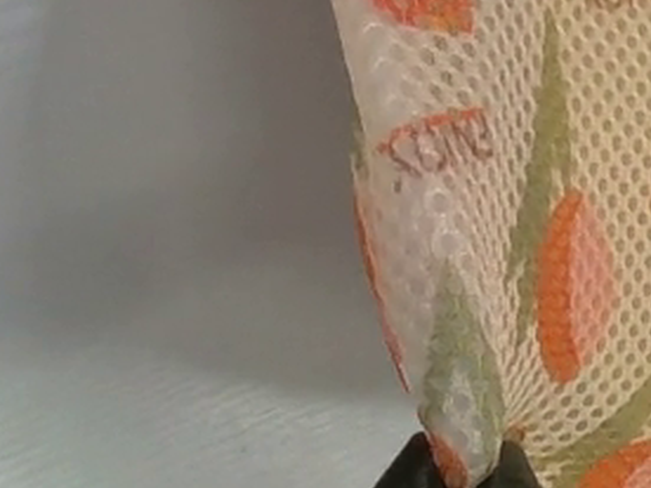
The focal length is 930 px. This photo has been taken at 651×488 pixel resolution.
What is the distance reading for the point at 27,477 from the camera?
0.206 m

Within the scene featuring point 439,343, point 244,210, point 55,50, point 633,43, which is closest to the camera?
point 439,343

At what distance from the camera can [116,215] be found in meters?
0.209

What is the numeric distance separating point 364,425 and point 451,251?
0.125 metres

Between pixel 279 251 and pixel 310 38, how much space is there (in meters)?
0.049

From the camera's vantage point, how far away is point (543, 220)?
5.91 inches

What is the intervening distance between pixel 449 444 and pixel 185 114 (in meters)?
0.117

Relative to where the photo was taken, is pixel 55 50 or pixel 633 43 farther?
pixel 55 50

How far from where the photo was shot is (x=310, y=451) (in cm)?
23.5

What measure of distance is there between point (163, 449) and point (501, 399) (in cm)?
11.6

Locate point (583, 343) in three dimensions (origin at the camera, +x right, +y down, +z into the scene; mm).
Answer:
(44, 17, 153)

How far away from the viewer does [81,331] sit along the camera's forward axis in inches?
8.20

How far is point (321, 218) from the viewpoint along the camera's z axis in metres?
0.229

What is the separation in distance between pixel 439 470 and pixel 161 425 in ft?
0.369

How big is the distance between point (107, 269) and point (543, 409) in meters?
0.103

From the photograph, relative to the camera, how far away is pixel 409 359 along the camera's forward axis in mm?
123

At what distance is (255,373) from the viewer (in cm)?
22.6

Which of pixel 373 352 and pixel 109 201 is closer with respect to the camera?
pixel 109 201

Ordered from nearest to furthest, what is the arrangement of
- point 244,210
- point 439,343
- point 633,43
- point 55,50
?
point 439,343 → point 633,43 → point 55,50 → point 244,210

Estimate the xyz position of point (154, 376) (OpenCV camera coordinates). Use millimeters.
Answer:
(-38, 30, 216)

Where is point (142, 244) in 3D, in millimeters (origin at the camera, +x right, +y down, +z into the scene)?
(-38, 1, 212)

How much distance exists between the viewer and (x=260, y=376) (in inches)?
8.94

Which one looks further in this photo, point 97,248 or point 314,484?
point 314,484
